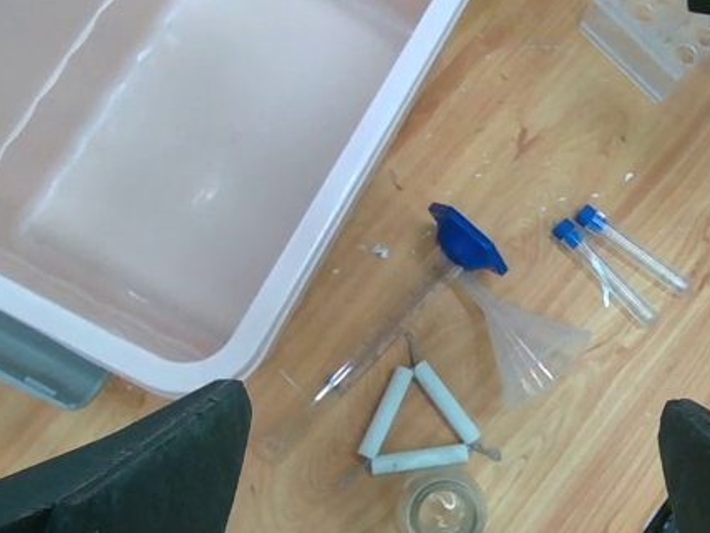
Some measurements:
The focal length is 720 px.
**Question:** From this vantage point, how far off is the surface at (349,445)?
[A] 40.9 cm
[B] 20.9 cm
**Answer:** A

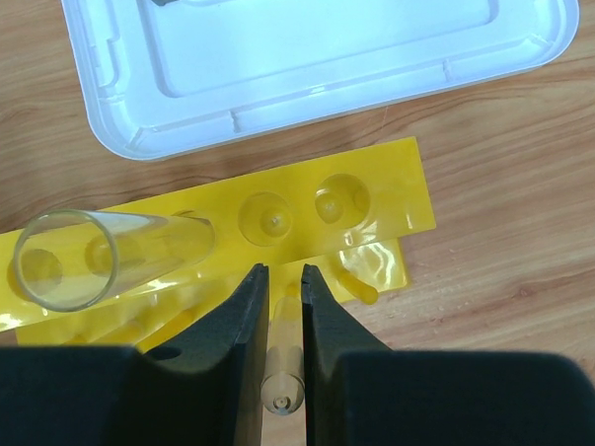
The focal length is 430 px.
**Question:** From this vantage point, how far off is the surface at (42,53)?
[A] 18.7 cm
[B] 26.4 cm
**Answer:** B

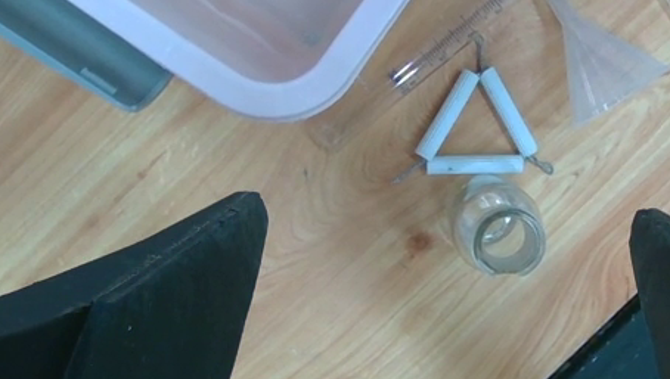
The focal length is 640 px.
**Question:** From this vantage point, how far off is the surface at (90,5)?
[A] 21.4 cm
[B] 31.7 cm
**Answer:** A

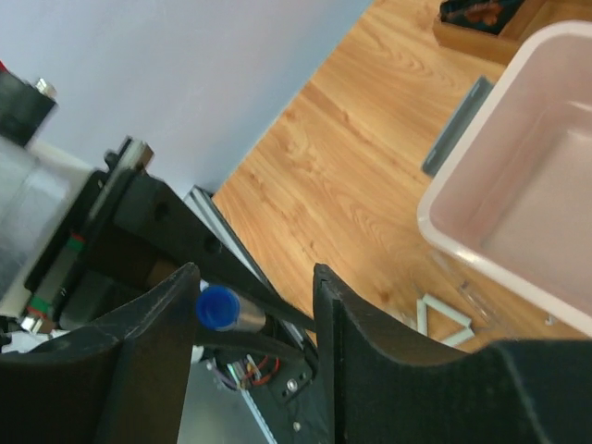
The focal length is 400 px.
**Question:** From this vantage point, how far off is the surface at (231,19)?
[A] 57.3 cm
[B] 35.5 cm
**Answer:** A

